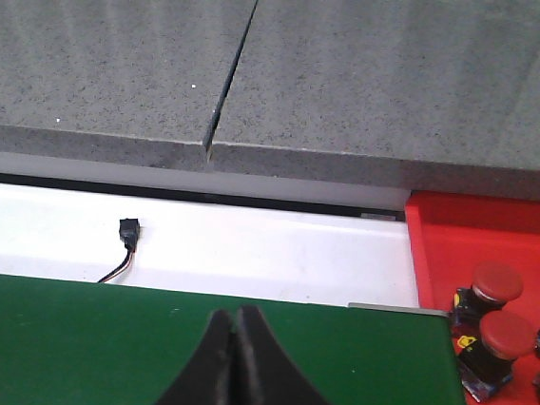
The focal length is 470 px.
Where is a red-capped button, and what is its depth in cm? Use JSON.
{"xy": [507, 333], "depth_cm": 34.6}
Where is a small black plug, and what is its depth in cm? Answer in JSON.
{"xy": [128, 225], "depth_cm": 51.7}
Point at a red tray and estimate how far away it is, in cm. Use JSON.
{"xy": [458, 232], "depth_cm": 51.8}
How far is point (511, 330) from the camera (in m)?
0.35
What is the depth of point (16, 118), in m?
0.52
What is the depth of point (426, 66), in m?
0.59
